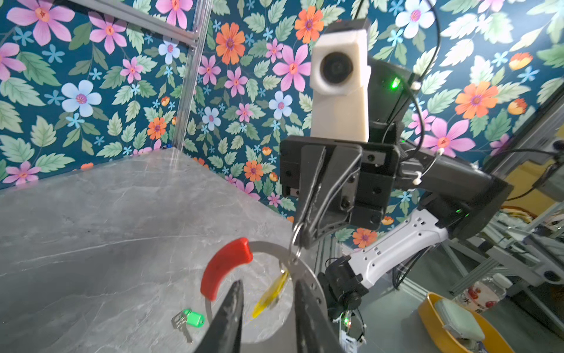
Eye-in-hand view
<question>Need the farther of the spot at pixel 138,247 and the spot at pixel 431,187 from the camera.</question>
<answer>It would be the spot at pixel 138,247.</answer>
<question>How far from the camera would you say the spot at pixel 328,196 is, in meters?</question>
<answer>Close to 0.131m.</answer>
<question>Where along the depth axis is the spot at pixel 122,40, counting from the camera, in meters?</question>
<answer>0.527m from the camera.</answer>
<question>In this picture, how far from the camera is the spot at pixel 123,22, in meters?</question>
<answer>Somewhere near 0.510m.</answer>
